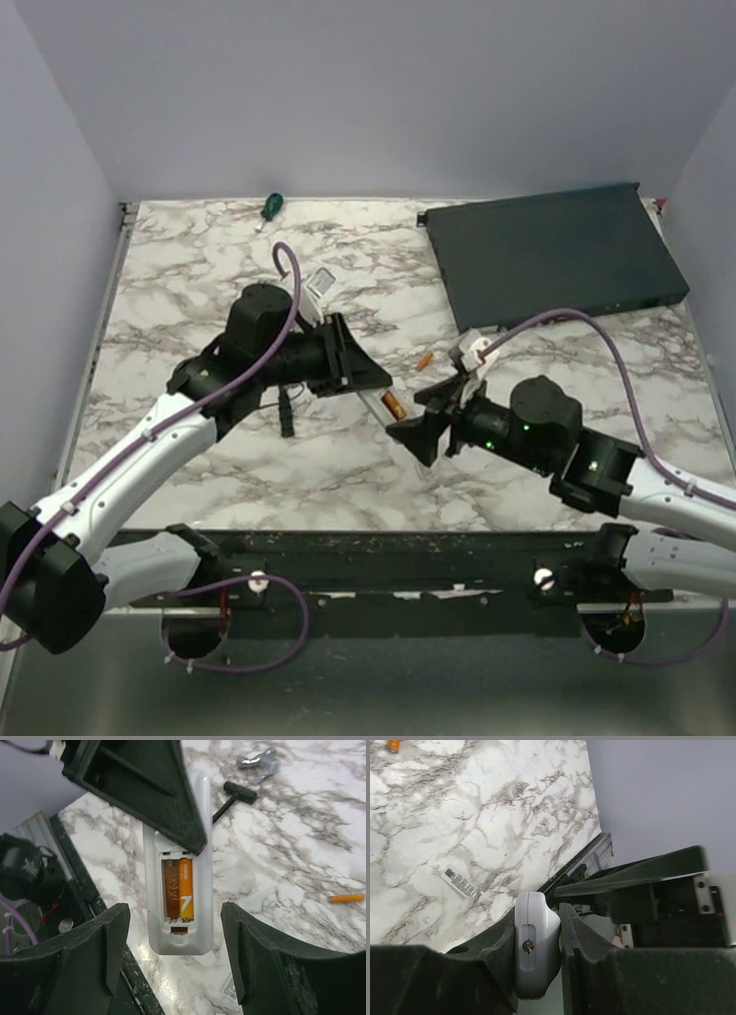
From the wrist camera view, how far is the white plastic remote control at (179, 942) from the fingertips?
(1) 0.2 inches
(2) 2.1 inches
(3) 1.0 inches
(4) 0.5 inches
3
